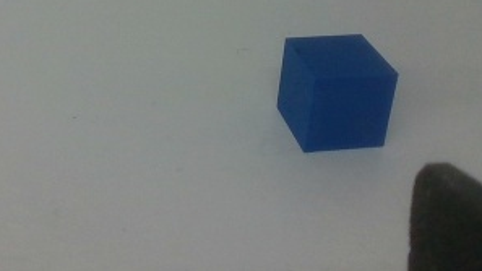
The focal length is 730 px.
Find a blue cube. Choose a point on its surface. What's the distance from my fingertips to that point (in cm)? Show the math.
Where the fingertips would meet: at (196, 230), depth ≈ 11.9 cm
Blue cube: at (338, 91), depth ≈ 42.2 cm
Forward = object depth - fingertip depth = 42.2 - 11.9 = 30.3 cm
Right of the fingertips ≈ 9.2 cm
Down from the fingertips ≈ -0.1 cm
Total distance = √(forward² + right² + down²) = √(30.3² + 9.2² + (-0.1)²) = 31.7 cm
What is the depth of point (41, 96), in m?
0.495
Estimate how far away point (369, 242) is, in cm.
37.9
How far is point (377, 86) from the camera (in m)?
0.425
